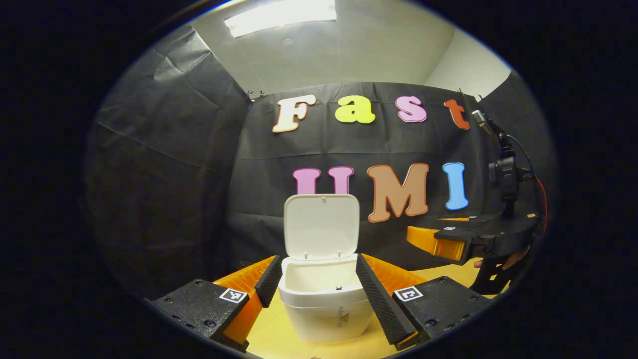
What's the camera depth reading for the surface at (x=313, y=75)?
Answer:
1.686 m
What's the camera depth reading for the surface at (x=417, y=179)?
Answer:
0.676 m
What's the camera depth reading for the surface at (x=302, y=189)?
Answer:
0.817 m
What's the camera depth reading for the surface at (x=364, y=240)?
Answer:
0.726 m
What's the camera depth reading for the surface at (x=210, y=175)?
Answer:
0.631 m
What's the camera depth reading for the surface at (x=375, y=213)?
Answer:
0.721 m
Estimate depth: the surface at (x=287, y=201).
Answer:
0.374 m
